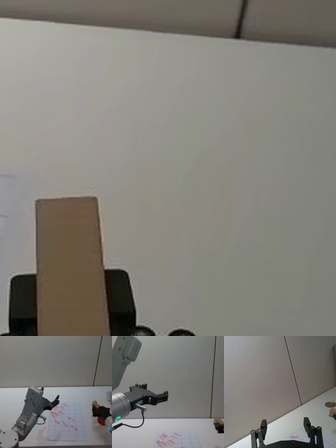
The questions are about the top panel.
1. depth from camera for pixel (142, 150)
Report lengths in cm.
Roughly 36.3 cm.
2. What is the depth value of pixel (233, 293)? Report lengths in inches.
It's roughly 12.0 in from the lens.
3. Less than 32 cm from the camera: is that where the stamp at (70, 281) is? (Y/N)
Y
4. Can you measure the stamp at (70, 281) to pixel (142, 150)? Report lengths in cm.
~21.3 cm
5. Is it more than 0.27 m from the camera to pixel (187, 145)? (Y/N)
Y
